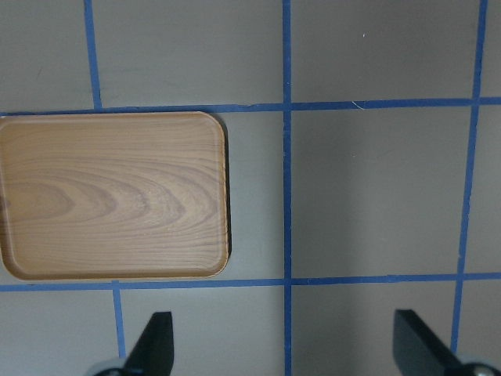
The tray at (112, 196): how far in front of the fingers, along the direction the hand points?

328 mm.

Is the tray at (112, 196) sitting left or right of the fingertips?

Left.

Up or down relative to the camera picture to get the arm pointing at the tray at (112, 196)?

Up.

